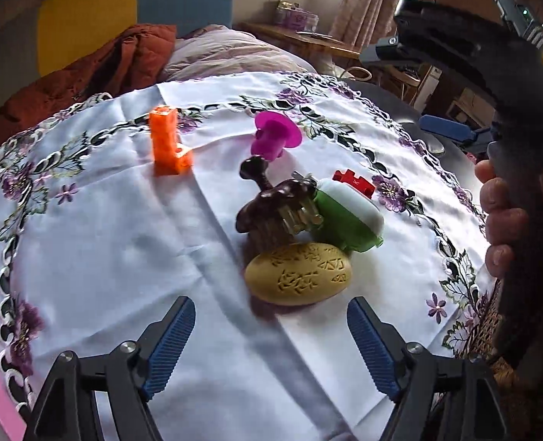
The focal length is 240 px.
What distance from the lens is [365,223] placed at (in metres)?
0.156

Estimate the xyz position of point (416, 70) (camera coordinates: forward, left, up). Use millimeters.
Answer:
(1372, -1173, 1246)

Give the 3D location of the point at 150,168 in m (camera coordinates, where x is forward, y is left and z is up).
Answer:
(0.211, 0.120, 0.053)

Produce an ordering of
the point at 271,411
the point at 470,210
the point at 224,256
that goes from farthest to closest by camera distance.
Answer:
the point at 470,210
the point at 224,256
the point at 271,411

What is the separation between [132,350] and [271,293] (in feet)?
0.294

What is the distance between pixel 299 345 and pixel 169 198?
0.156 meters

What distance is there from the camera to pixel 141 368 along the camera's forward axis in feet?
0.194

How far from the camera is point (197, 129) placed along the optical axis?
0.262 meters

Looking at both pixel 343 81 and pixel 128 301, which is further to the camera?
pixel 343 81

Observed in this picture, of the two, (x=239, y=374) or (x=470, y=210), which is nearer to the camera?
(x=239, y=374)

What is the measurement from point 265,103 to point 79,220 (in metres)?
0.292

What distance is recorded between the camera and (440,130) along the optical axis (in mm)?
160

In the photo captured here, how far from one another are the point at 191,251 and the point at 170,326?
0.087 meters

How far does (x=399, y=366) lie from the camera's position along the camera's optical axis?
60mm

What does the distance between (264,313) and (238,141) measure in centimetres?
19.0

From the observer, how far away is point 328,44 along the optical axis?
0.801 m

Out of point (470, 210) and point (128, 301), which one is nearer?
point (128, 301)

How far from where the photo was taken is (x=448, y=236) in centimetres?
23.4

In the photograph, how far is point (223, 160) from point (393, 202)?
0.634 feet

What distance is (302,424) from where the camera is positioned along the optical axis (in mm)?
103

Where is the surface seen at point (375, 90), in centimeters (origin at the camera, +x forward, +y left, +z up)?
(54.4, -28.9, 36.6)

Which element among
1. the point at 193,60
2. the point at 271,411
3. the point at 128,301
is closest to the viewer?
the point at 271,411

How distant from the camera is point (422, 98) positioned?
1651mm
